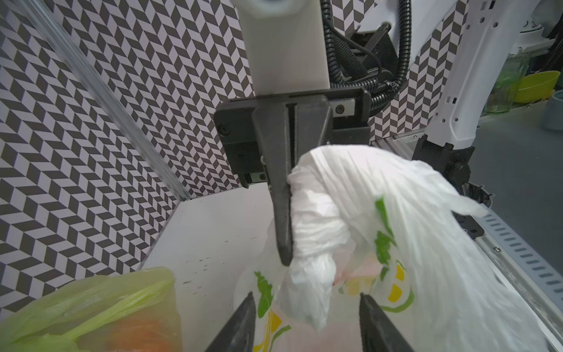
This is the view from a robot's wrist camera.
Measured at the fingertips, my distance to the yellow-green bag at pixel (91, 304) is 13 inches.
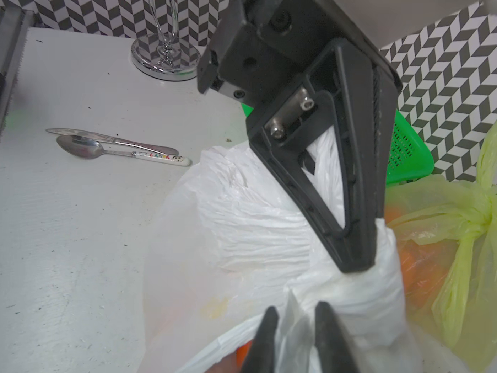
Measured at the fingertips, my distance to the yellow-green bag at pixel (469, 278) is 11 inches.
